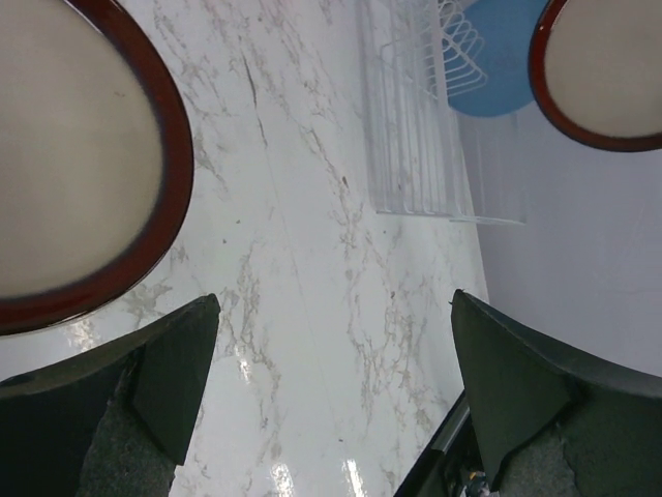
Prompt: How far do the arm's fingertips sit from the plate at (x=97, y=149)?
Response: 0.19 m

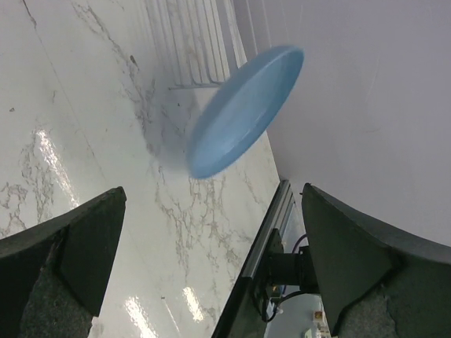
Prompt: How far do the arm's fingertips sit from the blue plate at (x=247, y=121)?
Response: 0.25 m

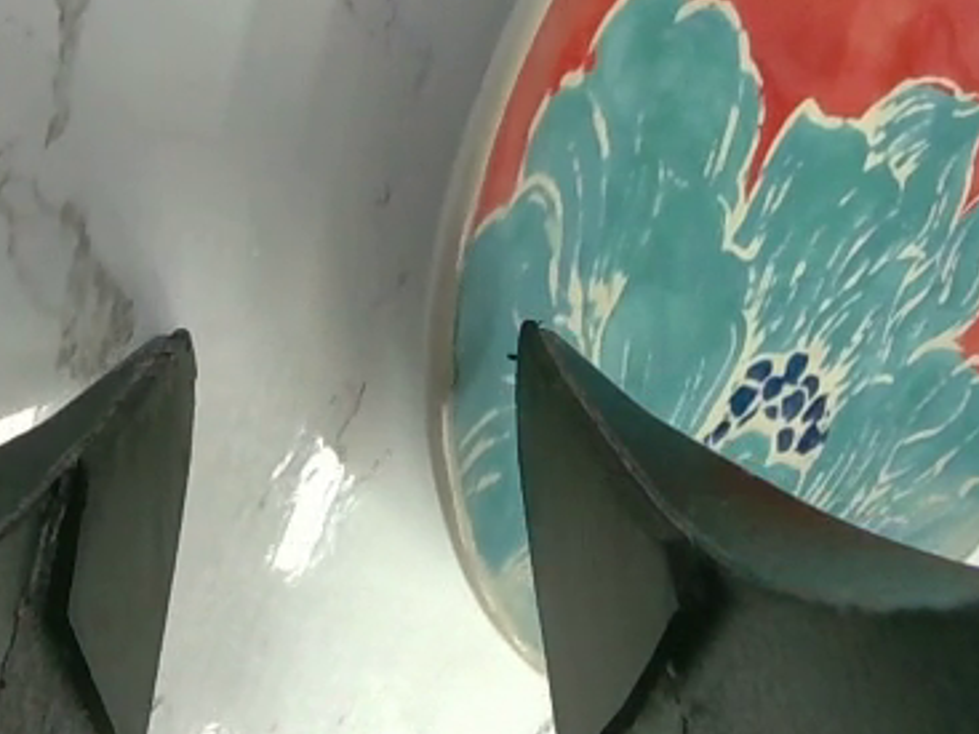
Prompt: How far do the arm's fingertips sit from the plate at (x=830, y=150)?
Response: 0.11 m

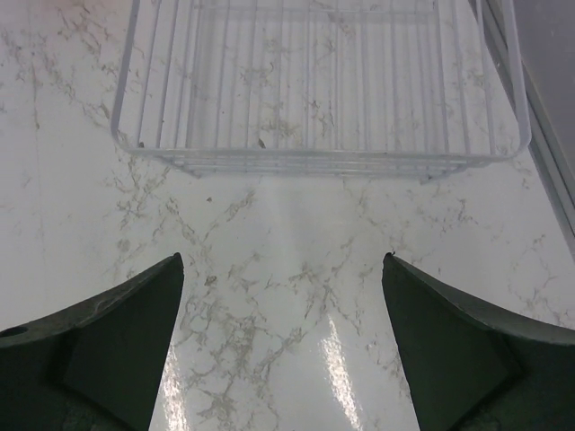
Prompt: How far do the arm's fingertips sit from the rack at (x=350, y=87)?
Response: 0.30 m

